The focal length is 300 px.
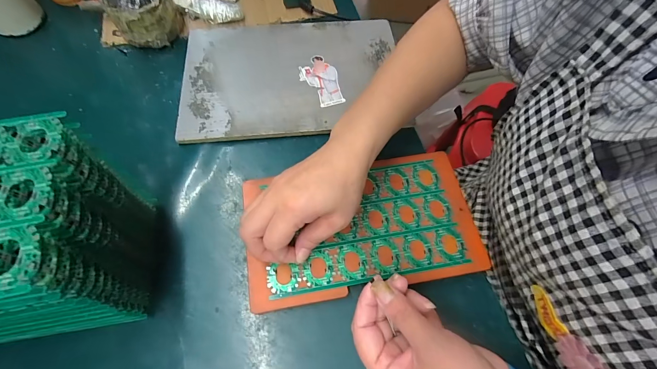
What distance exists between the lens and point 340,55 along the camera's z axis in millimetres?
428

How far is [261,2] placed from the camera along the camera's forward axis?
0.474 meters

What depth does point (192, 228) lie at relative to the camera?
0.323 metres

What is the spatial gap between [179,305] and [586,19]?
0.406 m

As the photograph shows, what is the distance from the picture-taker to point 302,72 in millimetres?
412

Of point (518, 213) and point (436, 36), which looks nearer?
point (518, 213)

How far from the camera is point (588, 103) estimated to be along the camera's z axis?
191mm

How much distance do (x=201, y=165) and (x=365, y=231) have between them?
0.207 meters

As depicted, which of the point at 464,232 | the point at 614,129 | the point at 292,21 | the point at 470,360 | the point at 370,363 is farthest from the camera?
the point at 292,21

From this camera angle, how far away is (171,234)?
1.047ft

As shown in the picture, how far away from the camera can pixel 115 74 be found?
40.6cm

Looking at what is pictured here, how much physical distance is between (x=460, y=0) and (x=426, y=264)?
270mm

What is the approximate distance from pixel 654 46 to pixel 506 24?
114mm

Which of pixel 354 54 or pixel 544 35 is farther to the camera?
pixel 354 54

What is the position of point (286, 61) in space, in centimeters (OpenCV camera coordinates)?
(-5.9, -17.5, 42.3)

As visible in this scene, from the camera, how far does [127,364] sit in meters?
0.269

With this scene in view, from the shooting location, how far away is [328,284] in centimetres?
28.8

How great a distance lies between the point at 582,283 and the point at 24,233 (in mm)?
323

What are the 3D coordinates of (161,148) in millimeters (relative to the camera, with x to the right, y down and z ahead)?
(-203, -44, 365)

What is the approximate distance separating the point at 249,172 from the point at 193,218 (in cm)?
7.9

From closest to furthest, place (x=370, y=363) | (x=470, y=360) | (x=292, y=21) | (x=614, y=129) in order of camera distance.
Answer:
(x=614, y=129) < (x=470, y=360) < (x=370, y=363) < (x=292, y=21)

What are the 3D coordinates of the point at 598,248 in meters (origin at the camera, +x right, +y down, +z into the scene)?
(0.152, 0.036, 0.168)

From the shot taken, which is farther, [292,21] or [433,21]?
[292,21]
